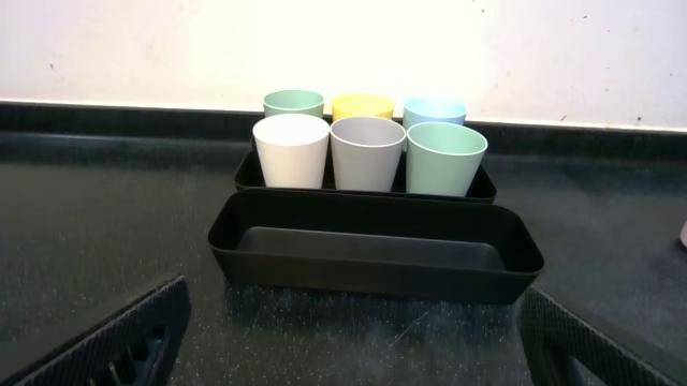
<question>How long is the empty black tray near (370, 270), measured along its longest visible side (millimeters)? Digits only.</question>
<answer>263</answer>
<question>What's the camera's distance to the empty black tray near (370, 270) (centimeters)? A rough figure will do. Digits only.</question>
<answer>26</answer>
